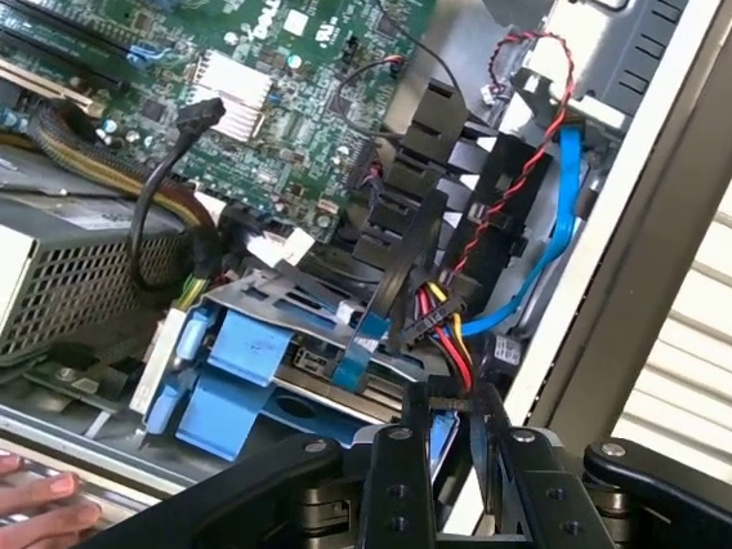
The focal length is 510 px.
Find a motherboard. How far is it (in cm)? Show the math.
Location: (142, 30)
Opposite edges: (45, 92), (393, 92)
Size in the image = 393 - 45 = 348 px
Real size ≈ 21.4 cm
Depth = focal length · real size / size in the image = 510 · 21.4 / 348 = 31.4 cm
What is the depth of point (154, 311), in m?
0.305
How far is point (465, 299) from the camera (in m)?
0.252
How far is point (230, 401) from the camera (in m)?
0.203
